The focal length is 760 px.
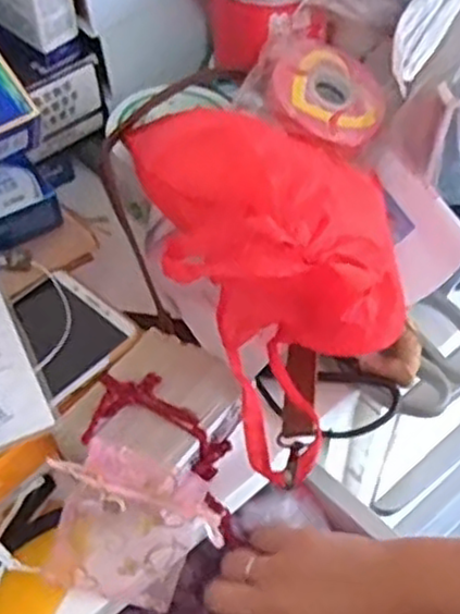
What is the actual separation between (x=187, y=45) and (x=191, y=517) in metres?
0.382

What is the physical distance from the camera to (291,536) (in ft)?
1.472

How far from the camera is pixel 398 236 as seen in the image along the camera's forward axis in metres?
0.539

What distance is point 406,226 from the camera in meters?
0.536

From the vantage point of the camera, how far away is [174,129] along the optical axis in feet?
1.539

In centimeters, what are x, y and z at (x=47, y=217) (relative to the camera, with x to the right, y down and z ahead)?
(-11.0, -5.1, 49.1)

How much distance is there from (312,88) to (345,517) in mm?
288

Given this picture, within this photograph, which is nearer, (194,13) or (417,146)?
(417,146)

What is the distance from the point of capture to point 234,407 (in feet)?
1.392

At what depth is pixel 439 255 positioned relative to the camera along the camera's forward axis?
508mm

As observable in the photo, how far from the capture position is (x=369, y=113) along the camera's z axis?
538 mm

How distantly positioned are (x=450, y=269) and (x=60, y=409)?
0.264 m

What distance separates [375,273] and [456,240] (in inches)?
6.13

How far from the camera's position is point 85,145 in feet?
2.031

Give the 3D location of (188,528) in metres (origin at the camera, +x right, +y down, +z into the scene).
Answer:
(-0.022, 0.118, 0.392)

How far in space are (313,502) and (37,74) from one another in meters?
0.345

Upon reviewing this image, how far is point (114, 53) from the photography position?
62.7 centimetres

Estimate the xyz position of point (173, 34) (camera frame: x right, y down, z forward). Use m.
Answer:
(-0.040, -0.197, 0.619)

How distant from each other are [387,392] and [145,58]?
0.328 metres
